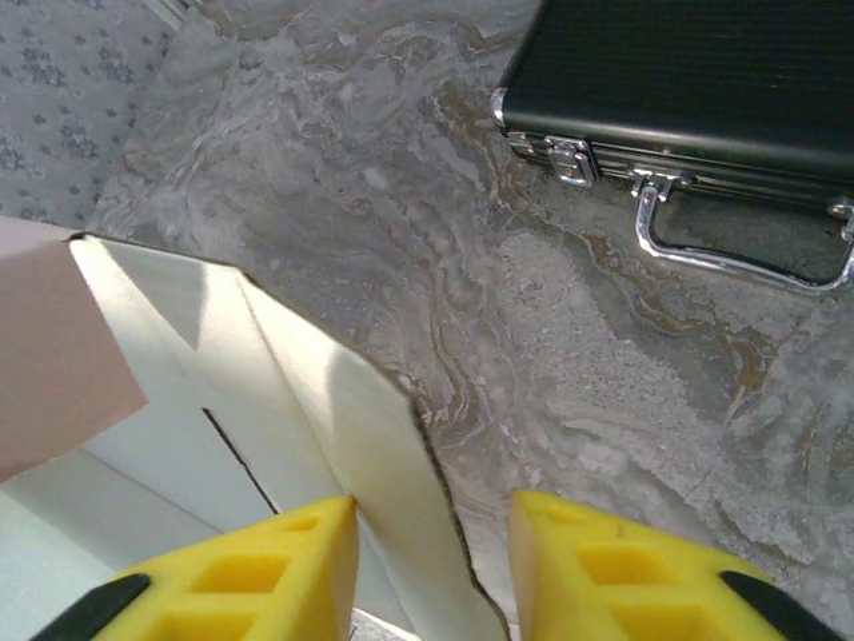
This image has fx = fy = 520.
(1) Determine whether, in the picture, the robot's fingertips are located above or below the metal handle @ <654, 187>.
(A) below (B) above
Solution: (A)
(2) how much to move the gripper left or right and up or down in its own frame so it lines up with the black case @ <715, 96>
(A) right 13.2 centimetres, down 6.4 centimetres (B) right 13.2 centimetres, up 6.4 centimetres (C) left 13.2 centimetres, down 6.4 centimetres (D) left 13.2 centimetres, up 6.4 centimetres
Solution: (B)
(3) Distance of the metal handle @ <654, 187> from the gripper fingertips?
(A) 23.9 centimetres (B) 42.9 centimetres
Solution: (A)
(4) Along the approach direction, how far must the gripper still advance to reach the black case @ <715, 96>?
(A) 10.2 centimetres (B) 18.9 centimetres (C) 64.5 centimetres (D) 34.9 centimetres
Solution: (B)
